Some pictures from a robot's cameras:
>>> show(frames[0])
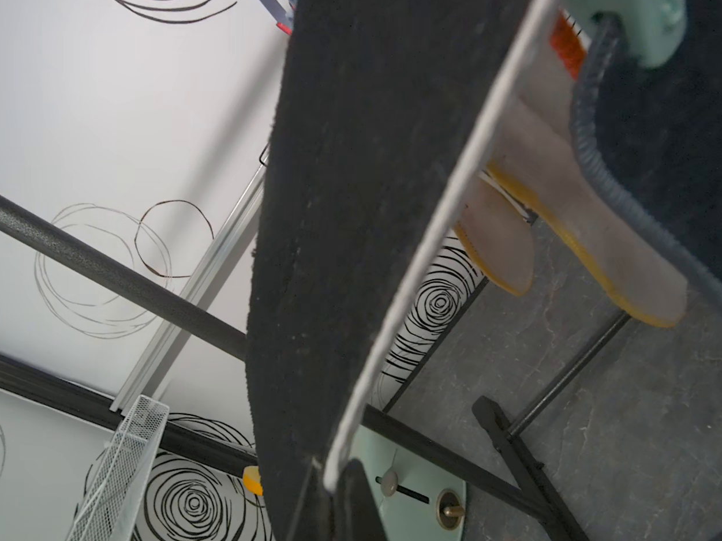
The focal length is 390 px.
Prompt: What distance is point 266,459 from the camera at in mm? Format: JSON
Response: {"answer_mm": 114}

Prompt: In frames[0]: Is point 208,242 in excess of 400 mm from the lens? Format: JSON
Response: {"answer": true}

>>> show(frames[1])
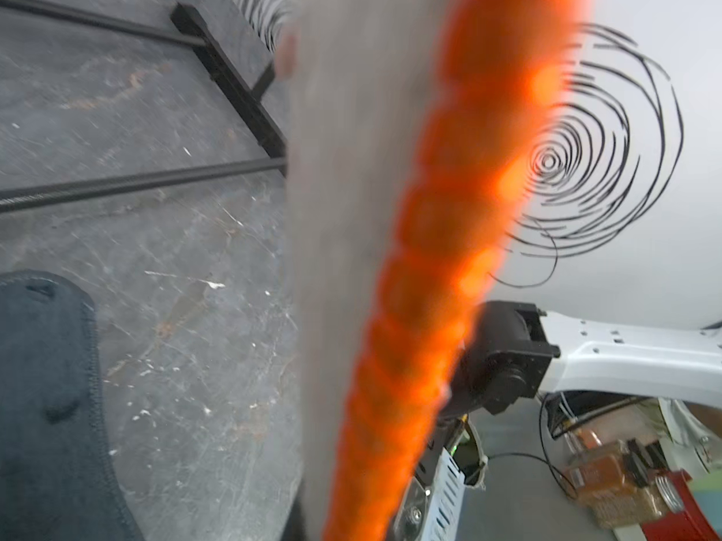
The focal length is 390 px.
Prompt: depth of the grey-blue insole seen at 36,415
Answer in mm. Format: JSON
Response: {"answer_mm": 197}

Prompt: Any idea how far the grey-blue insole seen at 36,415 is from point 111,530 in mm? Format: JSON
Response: {"answer_mm": 70}

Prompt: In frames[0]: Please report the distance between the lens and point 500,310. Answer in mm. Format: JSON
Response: {"answer_mm": 618}

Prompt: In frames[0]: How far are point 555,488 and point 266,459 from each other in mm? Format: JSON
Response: {"answer_mm": 433}

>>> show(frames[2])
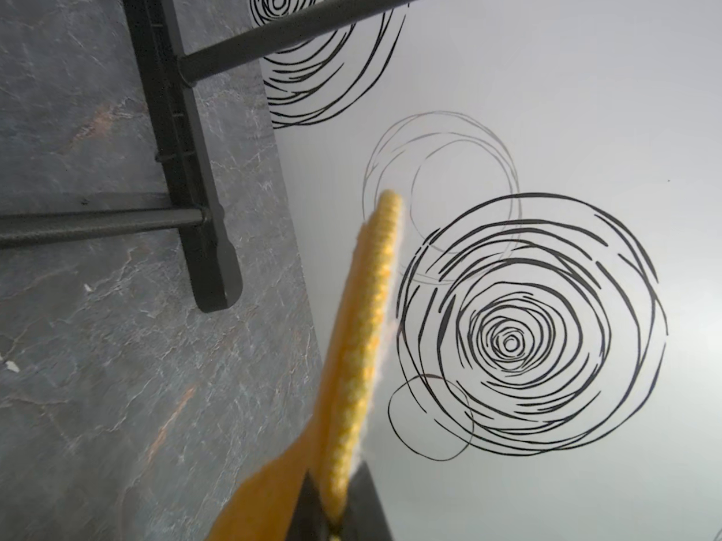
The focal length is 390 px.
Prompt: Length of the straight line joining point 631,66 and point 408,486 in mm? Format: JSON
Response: {"answer_mm": 570}

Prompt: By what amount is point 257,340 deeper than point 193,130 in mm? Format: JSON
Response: {"answer_mm": 97}

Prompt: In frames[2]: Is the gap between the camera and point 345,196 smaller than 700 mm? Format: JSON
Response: {"answer": true}

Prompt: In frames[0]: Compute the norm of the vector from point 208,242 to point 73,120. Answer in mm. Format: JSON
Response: {"answer_mm": 234}

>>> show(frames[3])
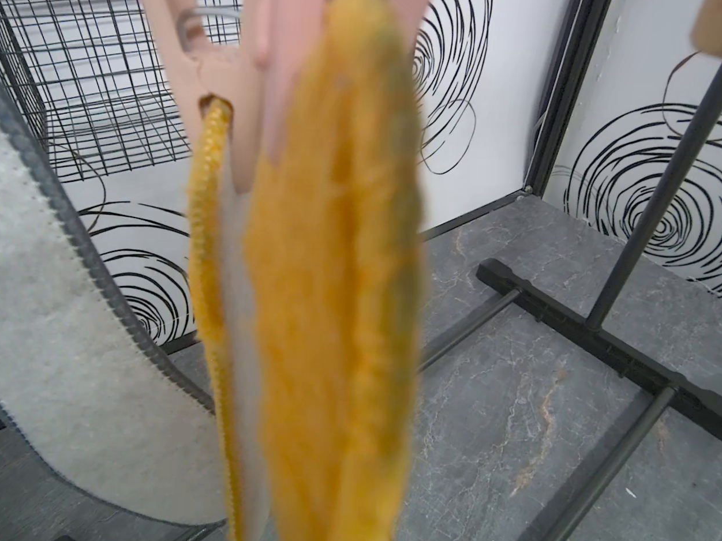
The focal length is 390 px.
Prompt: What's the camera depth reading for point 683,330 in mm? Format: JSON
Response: {"answer_mm": 537}

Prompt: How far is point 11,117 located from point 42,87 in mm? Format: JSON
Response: {"answer_mm": 307}

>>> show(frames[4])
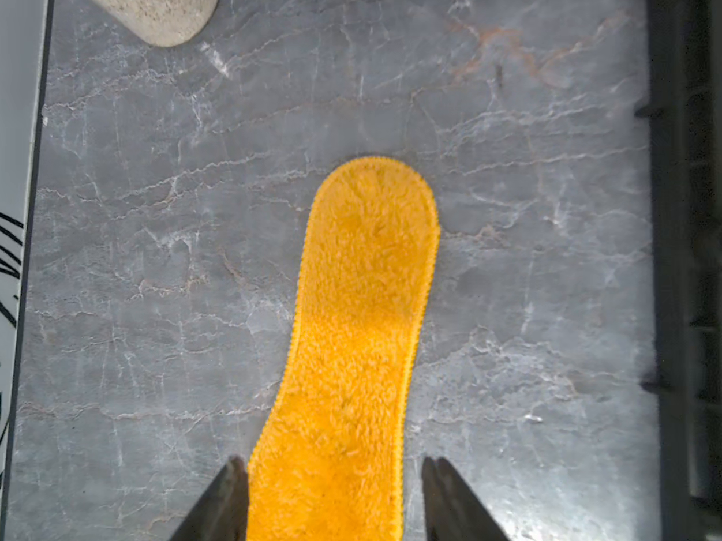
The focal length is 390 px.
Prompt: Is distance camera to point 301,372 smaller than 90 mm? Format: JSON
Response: {"answer": false}

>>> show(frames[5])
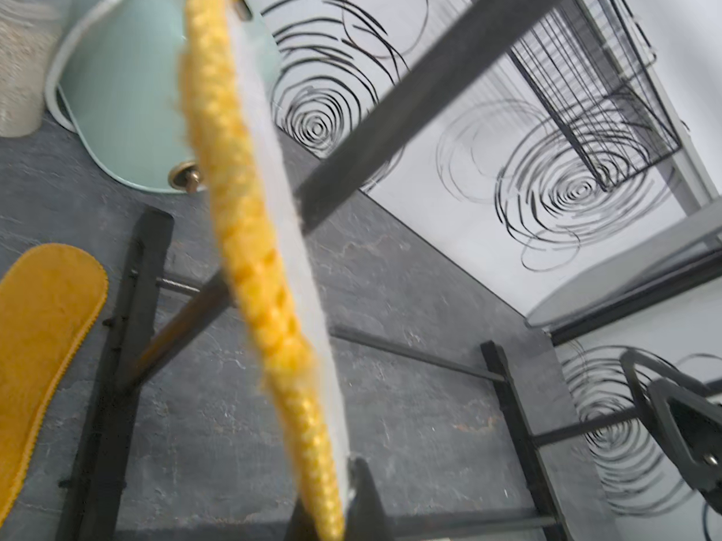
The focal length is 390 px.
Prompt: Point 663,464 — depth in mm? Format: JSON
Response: {"answer_mm": 764}

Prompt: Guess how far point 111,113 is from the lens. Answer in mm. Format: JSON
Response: {"answer_mm": 292}

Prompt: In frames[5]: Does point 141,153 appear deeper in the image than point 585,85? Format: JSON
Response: {"answer": false}

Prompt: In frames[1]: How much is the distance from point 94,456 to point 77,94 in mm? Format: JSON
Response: {"answer_mm": 282}

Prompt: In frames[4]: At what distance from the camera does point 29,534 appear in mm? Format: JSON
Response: {"answer_mm": 228}

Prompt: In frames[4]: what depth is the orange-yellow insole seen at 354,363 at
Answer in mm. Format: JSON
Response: {"answer_mm": 182}

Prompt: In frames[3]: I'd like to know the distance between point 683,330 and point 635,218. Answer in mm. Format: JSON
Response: {"answer_mm": 225}

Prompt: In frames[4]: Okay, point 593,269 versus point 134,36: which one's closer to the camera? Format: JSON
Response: {"answer": "point 593,269"}

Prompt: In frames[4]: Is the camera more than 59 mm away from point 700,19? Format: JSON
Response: {"answer": true}

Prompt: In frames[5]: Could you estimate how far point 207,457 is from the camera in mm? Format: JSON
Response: {"answer_mm": 294}

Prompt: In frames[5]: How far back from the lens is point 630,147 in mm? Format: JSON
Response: {"answer_mm": 685}

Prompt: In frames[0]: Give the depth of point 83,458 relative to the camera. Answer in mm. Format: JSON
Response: {"answer_mm": 559}

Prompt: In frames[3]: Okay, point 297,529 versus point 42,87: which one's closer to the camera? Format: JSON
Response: {"answer": "point 297,529"}

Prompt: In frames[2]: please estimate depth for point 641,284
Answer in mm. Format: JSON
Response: {"answer_mm": 470}

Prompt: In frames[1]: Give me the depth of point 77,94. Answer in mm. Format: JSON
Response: {"answer_mm": 316}

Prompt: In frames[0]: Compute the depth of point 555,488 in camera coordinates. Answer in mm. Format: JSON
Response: {"answer_mm": 438}

